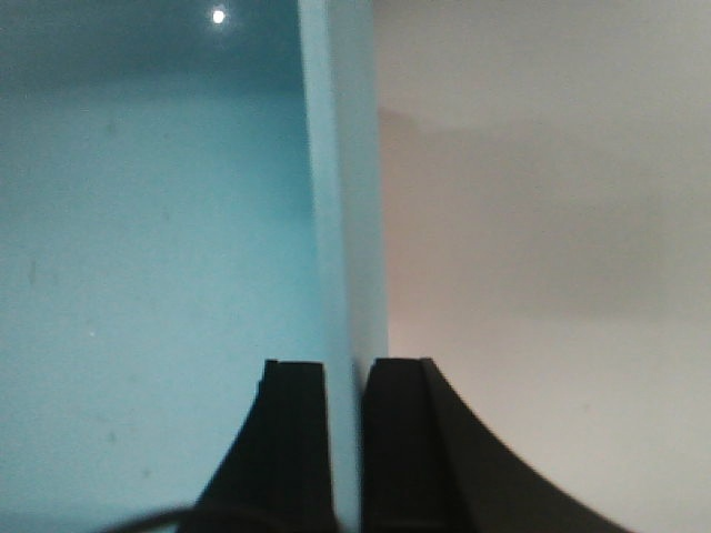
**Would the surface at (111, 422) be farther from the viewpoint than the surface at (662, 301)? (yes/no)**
no

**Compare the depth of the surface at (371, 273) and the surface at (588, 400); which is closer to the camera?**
surface at (371, 273)

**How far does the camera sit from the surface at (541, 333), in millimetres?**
253

